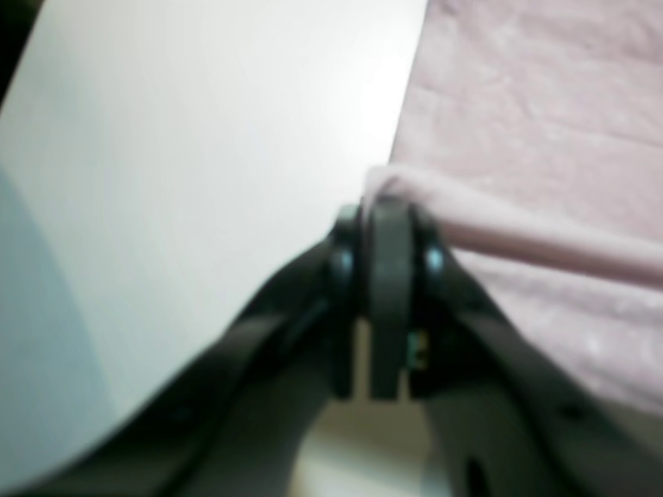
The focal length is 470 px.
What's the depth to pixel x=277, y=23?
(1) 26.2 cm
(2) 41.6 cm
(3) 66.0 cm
1

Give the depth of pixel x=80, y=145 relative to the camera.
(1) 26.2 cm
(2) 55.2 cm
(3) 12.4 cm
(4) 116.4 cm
1

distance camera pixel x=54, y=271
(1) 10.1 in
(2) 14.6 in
1

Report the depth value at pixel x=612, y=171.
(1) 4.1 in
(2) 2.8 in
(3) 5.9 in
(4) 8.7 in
4

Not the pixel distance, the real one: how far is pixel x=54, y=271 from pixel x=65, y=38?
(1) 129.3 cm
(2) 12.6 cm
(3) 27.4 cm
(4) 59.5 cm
2

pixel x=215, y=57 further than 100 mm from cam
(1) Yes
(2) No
1

